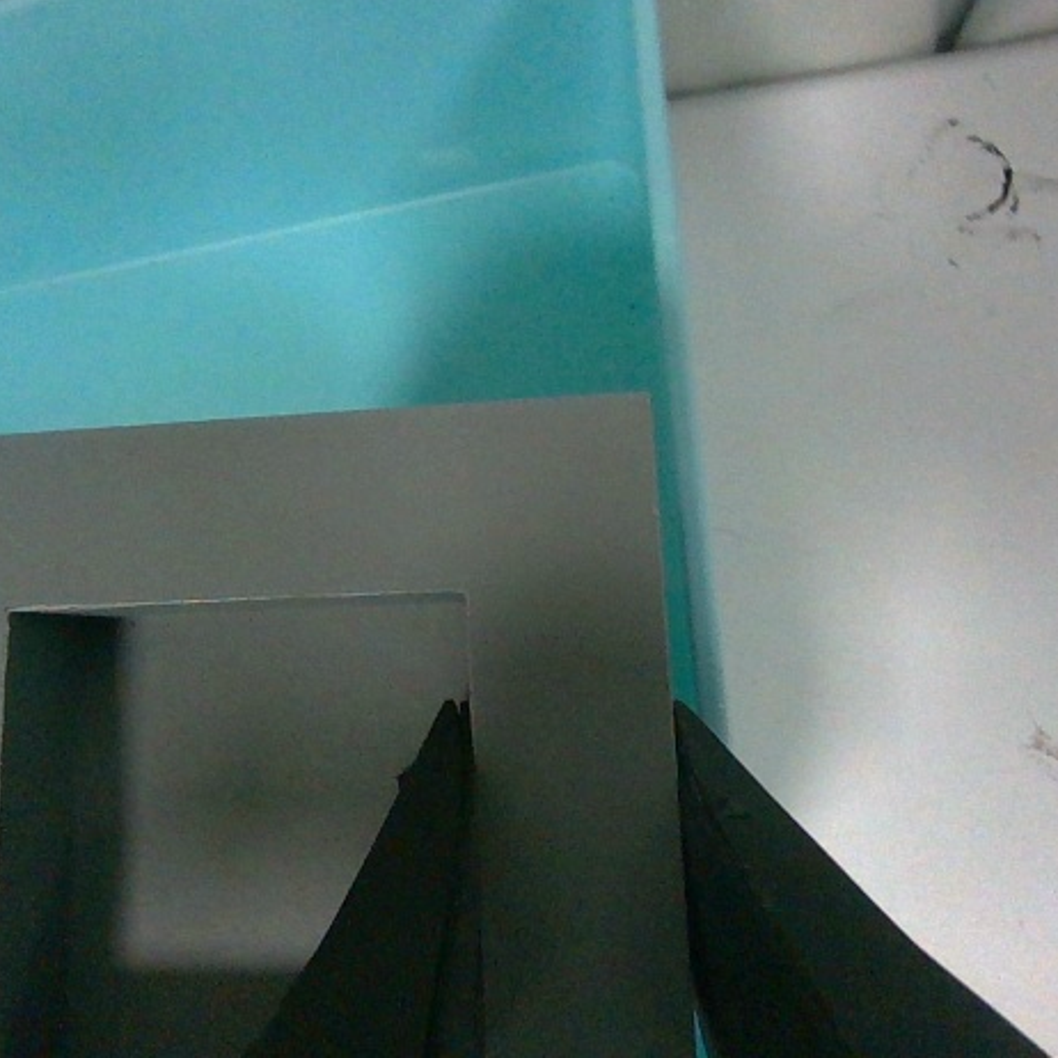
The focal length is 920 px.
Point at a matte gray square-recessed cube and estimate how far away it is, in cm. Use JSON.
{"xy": [493, 525], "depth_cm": 9.1}
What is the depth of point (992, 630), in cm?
21.9
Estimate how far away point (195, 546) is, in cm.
9.4
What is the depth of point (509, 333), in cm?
26.4
